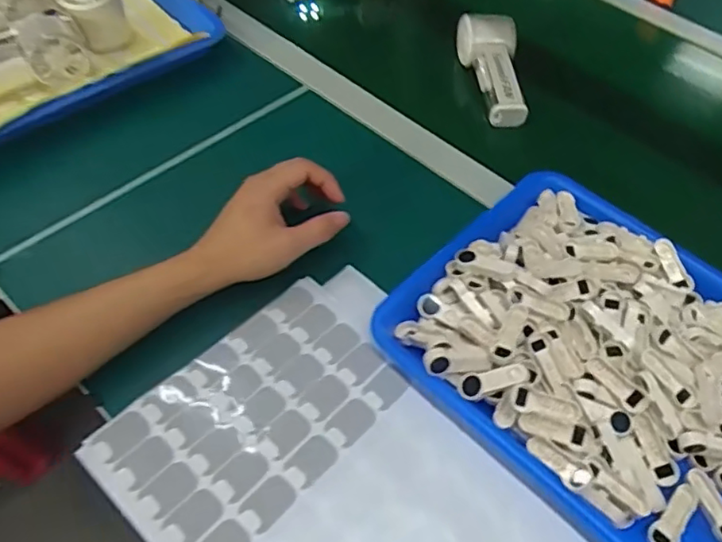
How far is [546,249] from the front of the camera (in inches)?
19.71

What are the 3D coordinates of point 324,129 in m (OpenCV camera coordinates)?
(-0.038, -0.155, 0.651)

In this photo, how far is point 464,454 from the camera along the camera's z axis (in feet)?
1.393

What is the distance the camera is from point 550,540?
0.384 meters

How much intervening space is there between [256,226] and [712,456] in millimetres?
379

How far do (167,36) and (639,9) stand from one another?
0.623 metres

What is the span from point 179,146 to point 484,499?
445mm

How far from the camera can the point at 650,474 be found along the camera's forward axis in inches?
15.78

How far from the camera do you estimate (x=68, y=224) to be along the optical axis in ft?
1.884

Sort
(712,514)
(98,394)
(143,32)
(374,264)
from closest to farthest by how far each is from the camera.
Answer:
(712,514)
(98,394)
(374,264)
(143,32)

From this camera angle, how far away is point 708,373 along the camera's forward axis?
0.419m

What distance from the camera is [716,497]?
1.281 ft

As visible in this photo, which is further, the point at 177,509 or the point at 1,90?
the point at 1,90

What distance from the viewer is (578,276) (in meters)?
0.470

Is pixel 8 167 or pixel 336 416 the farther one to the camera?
pixel 8 167

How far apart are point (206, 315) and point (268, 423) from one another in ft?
0.340

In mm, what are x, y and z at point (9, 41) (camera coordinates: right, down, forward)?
(-362, -241, 666)

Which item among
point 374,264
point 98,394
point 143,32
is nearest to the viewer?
point 98,394

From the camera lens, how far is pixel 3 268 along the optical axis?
0.551m

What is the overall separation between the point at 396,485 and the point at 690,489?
0.204 meters

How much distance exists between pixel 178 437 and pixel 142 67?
1.308 ft

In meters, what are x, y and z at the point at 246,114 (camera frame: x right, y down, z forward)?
(-0.120, -0.168, 0.651)

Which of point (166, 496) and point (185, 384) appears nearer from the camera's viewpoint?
point (166, 496)
